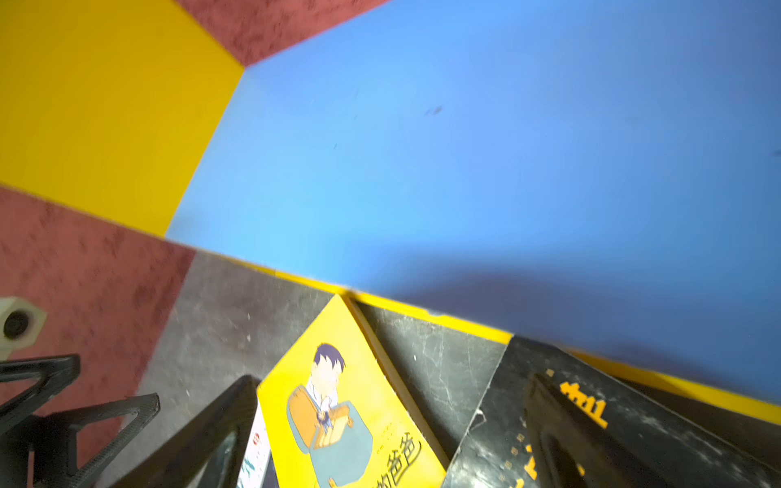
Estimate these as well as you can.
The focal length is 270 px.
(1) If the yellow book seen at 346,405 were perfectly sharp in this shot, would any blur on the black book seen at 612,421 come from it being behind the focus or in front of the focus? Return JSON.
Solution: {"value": "in front of the focus"}
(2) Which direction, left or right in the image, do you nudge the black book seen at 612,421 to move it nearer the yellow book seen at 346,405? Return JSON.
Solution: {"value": "left"}
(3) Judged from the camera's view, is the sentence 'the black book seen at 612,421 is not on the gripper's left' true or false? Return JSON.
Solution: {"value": "true"}
